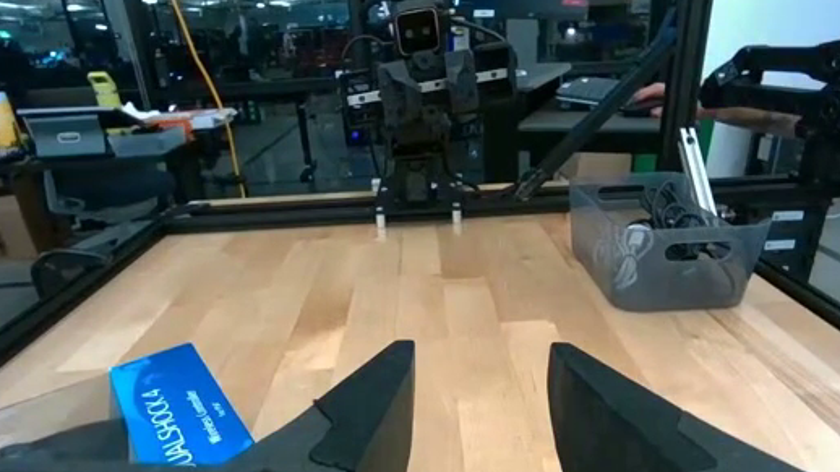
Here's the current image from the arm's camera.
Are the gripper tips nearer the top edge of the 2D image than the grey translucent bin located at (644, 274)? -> no
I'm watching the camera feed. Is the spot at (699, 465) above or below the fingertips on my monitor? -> below
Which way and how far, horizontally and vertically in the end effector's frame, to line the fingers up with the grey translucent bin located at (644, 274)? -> right 6.9 in, down 4.1 in
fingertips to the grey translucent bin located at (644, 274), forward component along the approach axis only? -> about 13.4 in
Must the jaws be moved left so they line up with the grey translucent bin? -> no
